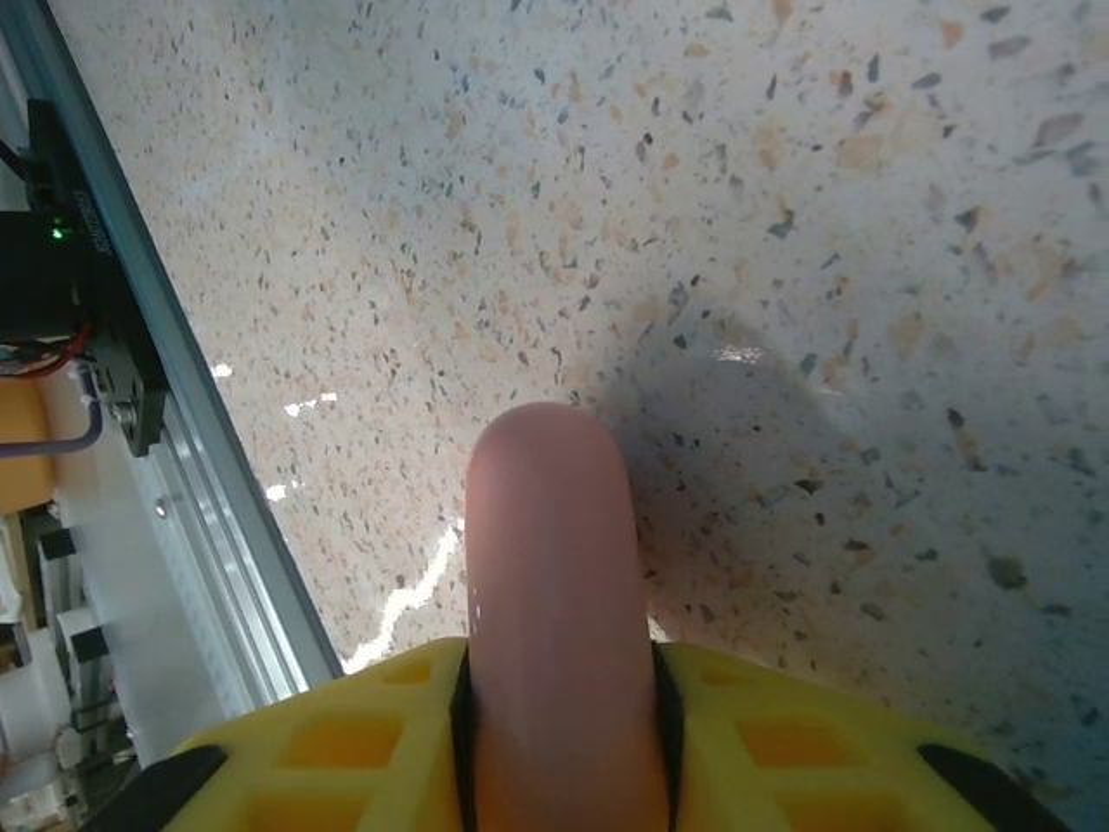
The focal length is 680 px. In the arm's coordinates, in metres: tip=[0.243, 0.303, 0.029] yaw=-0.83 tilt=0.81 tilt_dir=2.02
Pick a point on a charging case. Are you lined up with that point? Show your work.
Charging case: at (551, 555)
Going straight down, the gripper lands at: (665, 614)
Offset right in the picture ≈ 0.008 m, after correcting for the viewing angle (in raw pixels, the point is left of the landing spot)
Offset up in the picture ≈ 0.024 m
Picture right, in the arm's axes = (cos(yaw), sin(yaw)) = (cos(-0.83), sin(-0.83)) = (0.675, -0.738)
Picture up, in the arm's axes = (-sin(yaw), cos(yaw)) = (0.738, 0.675)
Move = offset right × picture right + offset up × picture up = 0.008 × (0.675, -0.738) + 0.024 × (0.738, 0.675) = (0.023, 0.010) m
New position = tip + move = (0.243, 0.303) + (0.023, 0.010) = (0.266, 0.313) m
Distance to move = √(0.023² + 0.010²) = 0.025 m
Lined up (within 0.02 m)? 0.025 ≥ 0.02, so no
